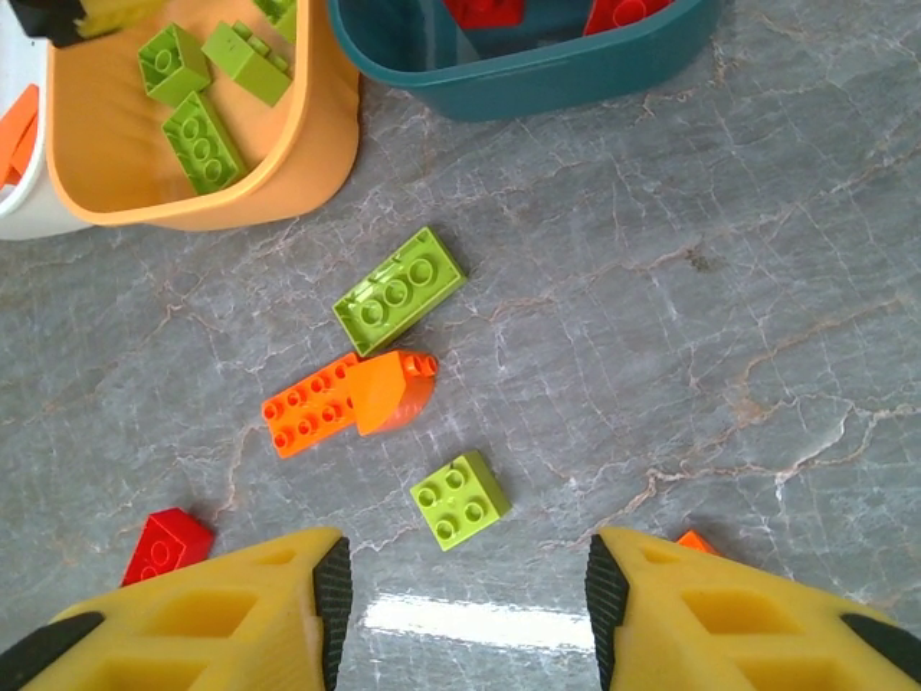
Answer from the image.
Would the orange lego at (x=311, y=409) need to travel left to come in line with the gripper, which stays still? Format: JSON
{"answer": false}
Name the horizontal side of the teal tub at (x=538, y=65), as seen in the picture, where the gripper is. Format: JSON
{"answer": "left"}
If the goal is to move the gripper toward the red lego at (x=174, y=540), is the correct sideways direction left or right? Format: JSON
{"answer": "left"}
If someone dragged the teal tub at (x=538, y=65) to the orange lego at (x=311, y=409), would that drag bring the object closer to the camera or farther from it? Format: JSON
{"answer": "farther"}
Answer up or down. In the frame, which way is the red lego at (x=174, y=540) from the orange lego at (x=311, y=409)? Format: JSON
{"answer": "down"}
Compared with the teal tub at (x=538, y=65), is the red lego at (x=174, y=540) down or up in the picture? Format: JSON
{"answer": "down"}
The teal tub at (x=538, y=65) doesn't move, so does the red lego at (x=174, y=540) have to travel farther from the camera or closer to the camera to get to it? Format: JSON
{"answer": "closer"}
